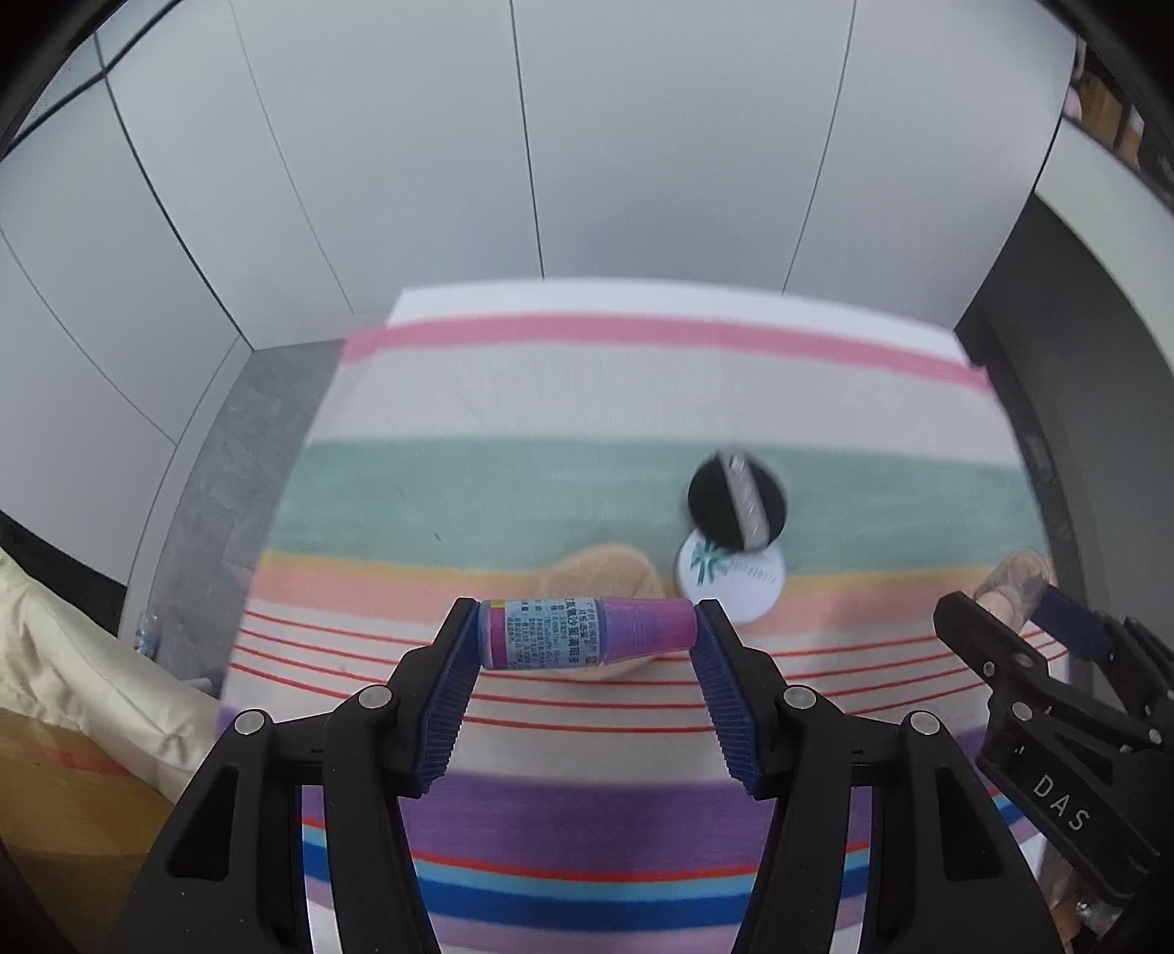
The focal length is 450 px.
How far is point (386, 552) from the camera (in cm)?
24.1
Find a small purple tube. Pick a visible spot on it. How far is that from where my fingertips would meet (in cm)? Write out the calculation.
Where the fingertips would meet: at (583, 615), depth ≈ 13.1 cm
Small purple tube: at (572, 630), depth ≈ 10.8 cm
Ahead = object depth - fingertip depth = 10.8 - 13.1 = -2.3 cm
Right of the fingertips ≈ -0.3 cm
Down from the fingertips ≈ -0.2 cm
Total distance = sqrt(ahead^2 + right^2 + down^2) = sqrt((-2.3)^2 + (-0.3)^2 + (-0.2)^2) = 2.3 cm
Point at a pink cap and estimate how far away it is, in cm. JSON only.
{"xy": [642, 627], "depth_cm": 11.0}
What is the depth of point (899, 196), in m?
0.490
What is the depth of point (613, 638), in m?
0.108
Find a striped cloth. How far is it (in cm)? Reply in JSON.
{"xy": [470, 452], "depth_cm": 26.9}
